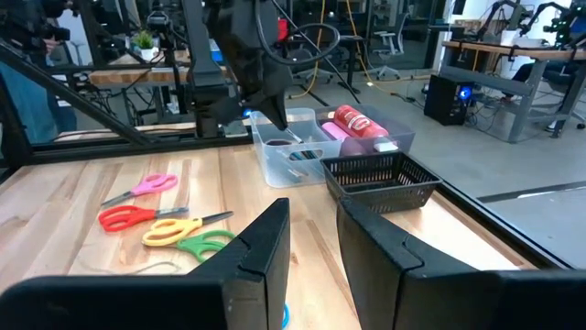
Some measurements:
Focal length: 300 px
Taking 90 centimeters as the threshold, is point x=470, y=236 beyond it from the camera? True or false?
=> False.
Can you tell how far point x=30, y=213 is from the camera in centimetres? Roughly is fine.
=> 44
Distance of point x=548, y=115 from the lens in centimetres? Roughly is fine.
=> 319
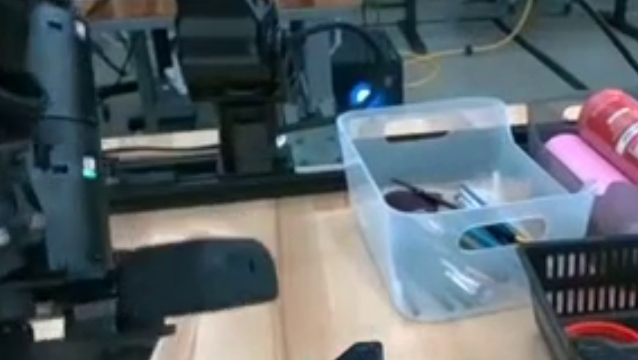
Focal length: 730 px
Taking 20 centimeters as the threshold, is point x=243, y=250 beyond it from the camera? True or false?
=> True.
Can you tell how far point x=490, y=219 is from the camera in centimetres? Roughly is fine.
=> 44
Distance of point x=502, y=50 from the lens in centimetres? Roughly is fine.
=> 408
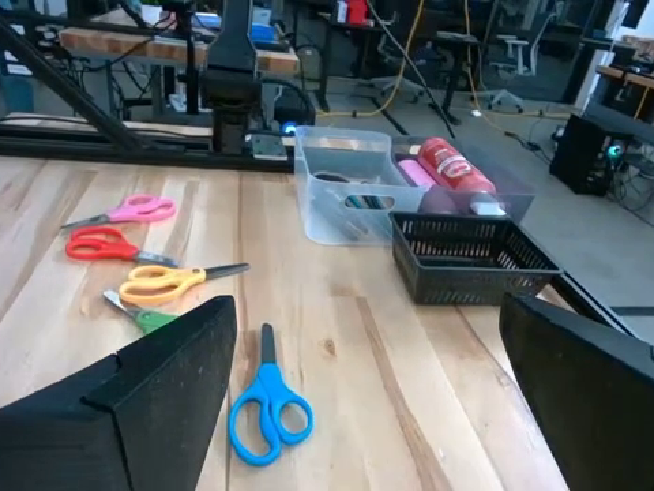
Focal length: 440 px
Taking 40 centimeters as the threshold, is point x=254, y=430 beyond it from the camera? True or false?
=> False.
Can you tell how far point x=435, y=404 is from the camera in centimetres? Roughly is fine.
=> 34
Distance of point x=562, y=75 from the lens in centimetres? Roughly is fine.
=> 498
